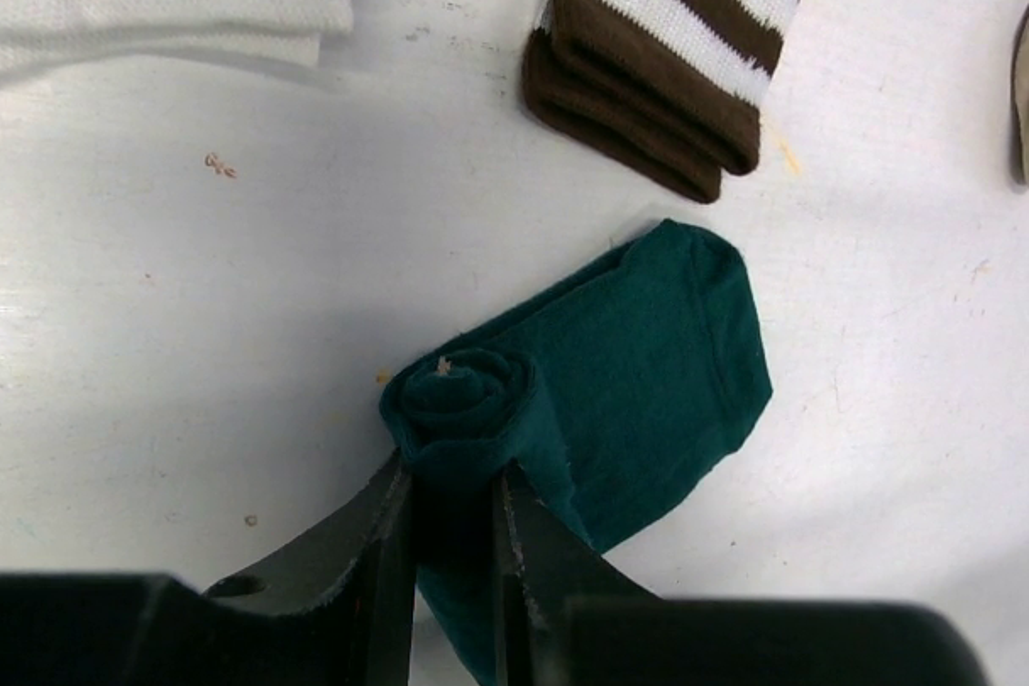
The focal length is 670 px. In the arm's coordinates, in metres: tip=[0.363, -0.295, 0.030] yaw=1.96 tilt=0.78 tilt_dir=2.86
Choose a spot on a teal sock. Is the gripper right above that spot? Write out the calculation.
Teal sock: pixel (657, 366)
Where the gripper would land: (458, 465)
Error right in the image ≈ 0.070 m
Error up in the image ≈ 0.011 m
Image right, in the arm's axes = (cos(yaw), sin(yaw)) = (cos(1.96), sin(1.96)) = (-0.379, 0.925)
Image up, in the arm's axes = (-sin(yaw), cos(yaw)) = (-0.925, -0.379)
Move = error right * image right + error up * image up = 0.070 * (-0.379, 0.925) + 0.011 * (-0.925, -0.379) = (-0.037, 0.061) m
New position = tip + move = (0.363, -0.295) + (-0.037, 0.061) = (0.326, -0.234) m
Distance to move = sqrt((-0.037)^2 + 0.061^2) = 0.071 m
Lined up (within 0.02 m)? 0.071 >= 0.02, so no
